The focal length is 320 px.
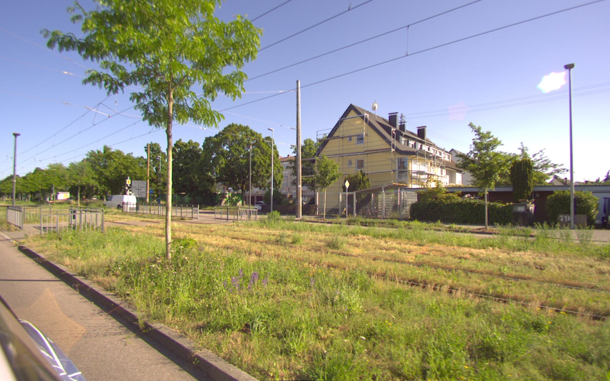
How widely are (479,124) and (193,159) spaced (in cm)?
4189

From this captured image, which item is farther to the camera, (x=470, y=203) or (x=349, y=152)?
(x=349, y=152)

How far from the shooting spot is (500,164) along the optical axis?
1611cm

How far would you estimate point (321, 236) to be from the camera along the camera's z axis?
11159 millimetres

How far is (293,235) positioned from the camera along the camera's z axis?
456 inches

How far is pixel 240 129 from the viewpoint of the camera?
47.3 m

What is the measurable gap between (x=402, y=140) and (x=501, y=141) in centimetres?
1902

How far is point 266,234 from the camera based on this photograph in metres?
12.2

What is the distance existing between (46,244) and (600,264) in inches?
526

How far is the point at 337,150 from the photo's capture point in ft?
119

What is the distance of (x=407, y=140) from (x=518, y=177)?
15.0 m

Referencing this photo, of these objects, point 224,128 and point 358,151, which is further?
point 224,128

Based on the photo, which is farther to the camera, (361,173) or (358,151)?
(358,151)

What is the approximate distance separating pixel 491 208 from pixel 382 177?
44.5 feet

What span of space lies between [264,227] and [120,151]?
4887 centimetres

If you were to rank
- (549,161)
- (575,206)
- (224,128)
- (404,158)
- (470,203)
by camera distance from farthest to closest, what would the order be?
(224,128) > (549,161) > (404,158) > (470,203) > (575,206)

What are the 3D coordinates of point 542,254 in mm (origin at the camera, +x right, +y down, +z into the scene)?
(6104, 1586, 7982)

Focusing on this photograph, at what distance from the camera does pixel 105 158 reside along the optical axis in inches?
2114

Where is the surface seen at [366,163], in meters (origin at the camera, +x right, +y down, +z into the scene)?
(7.02, -2.70, 33.77)

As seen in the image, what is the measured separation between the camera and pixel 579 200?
17061mm

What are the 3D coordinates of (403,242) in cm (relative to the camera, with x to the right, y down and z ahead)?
(332, 163, 1013)

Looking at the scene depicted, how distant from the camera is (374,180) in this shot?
33129mm

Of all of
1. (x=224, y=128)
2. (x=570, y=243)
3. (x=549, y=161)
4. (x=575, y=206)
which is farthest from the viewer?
(x=224, y=128)
